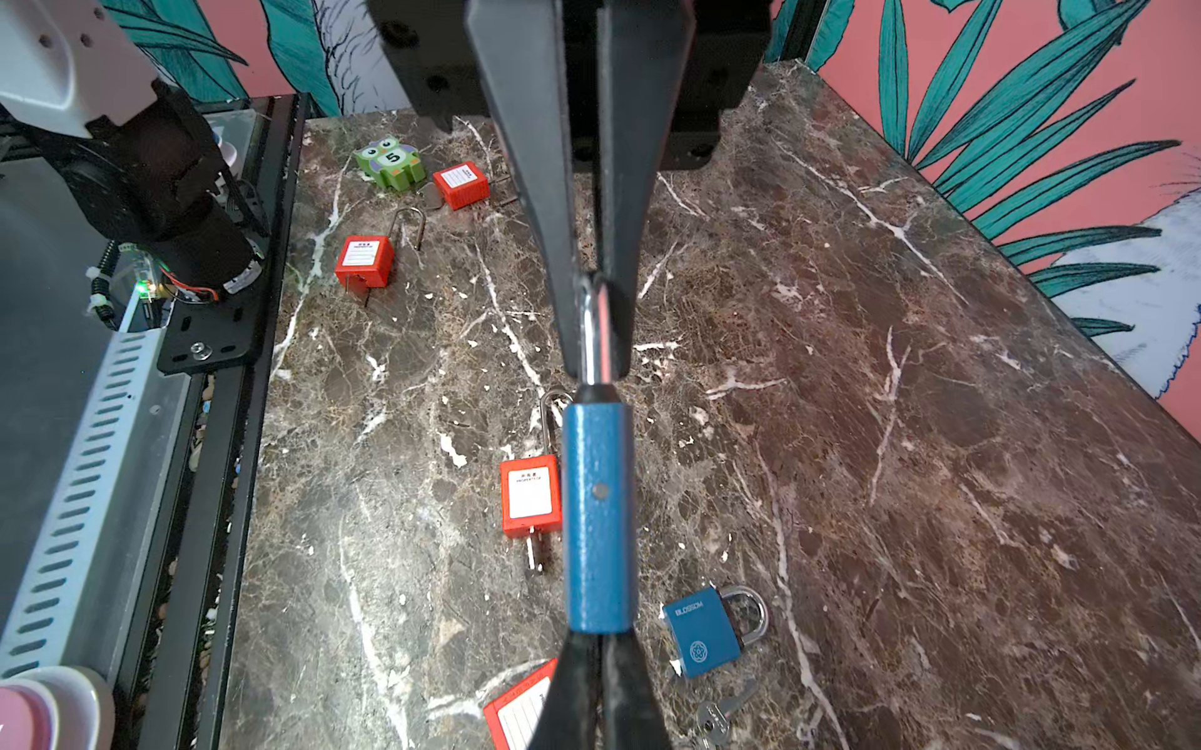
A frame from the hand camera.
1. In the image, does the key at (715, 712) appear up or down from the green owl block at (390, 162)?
down
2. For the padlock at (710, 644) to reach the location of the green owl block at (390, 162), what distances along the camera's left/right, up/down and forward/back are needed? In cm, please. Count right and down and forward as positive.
(-29.2, -37.0, 21.5)
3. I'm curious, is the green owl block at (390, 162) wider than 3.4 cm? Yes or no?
Yes
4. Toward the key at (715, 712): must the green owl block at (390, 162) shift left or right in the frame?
right
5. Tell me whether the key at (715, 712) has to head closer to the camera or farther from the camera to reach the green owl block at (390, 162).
farther
